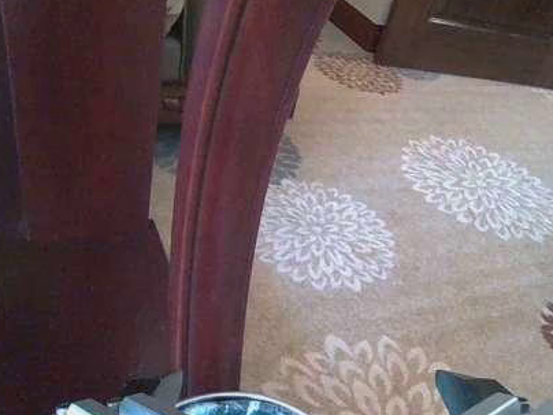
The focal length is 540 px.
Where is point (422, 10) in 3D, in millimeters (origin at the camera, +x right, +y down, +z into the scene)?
(481, -646, 1814)

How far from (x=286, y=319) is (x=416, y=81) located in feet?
4.054

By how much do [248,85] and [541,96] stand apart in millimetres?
1953

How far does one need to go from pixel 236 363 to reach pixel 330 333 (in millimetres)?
368

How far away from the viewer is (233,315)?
0.493 metres

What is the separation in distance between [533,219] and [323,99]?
65.3cm

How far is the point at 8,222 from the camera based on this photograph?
0.764 metres

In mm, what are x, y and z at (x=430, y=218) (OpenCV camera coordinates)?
(344, 25, 1193)

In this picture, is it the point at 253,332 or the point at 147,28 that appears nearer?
the point at 147,28

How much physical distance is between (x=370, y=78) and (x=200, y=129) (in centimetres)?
146.9

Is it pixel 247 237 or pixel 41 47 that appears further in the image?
pixel 41 47

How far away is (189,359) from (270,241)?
0.517m

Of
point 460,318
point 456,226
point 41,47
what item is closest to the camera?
point 41,47

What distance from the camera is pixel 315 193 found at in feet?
3.832

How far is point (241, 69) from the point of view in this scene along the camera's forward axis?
1.151 ft

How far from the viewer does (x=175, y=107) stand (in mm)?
1108

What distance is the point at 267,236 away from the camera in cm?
101.8

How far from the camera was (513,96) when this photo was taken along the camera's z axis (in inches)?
75.91

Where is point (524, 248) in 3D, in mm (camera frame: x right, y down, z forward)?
(556, 92, 1182)

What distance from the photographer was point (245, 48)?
341mm

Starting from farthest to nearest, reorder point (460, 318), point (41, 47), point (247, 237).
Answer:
point (460, 318) > point (41, 47) > point (247, 237)

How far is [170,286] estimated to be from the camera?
48.8 cm

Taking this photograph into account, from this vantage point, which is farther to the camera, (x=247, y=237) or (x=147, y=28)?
(x=147, y=28)
